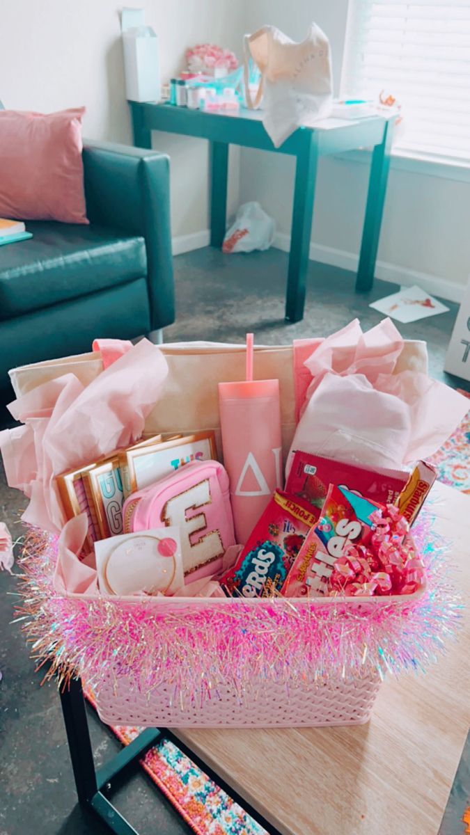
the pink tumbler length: 25 cm
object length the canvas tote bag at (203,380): 49 cm
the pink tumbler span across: 7 cm
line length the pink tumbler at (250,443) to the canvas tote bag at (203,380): 9 cm
